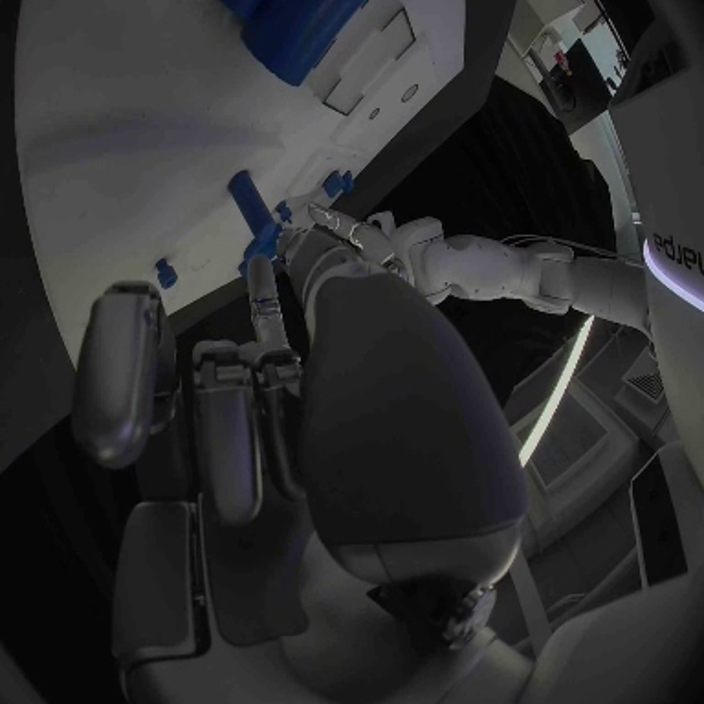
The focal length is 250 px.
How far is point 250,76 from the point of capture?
0.08m

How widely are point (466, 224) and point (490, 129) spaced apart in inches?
18.55

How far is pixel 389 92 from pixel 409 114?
0.11 meters

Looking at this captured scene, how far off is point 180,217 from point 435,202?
1268mm

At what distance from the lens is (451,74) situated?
22.5cm

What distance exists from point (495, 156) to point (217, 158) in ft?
4.85

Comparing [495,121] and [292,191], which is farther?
[495,121]

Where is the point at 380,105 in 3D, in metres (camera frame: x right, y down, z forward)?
(0.033, -0.190, 0.190)

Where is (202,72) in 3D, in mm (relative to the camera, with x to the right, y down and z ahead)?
(-61, -94, 63)

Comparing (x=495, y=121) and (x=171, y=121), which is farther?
(x=495, y=121)

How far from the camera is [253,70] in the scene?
8.1cm

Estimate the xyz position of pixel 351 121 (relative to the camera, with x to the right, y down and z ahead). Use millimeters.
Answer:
(3, -170, 187)

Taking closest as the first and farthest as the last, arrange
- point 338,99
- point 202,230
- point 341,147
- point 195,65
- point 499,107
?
point 195,65, point 338,99, point 202,230, point 341,147, point 499,107

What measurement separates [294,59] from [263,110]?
0.06 meters

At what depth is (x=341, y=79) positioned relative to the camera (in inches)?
4.26

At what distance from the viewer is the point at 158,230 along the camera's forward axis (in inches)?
4.15

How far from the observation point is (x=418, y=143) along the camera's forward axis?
1.436 ft

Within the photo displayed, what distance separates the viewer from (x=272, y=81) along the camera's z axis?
9.5 cm

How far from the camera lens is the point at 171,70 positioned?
0.05 meters

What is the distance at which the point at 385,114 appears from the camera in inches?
8.57

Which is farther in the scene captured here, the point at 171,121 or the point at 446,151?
the point at 446,151

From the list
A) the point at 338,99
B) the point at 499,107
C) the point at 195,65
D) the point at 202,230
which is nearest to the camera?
the point at 195,65

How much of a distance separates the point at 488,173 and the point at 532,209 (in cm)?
32.2
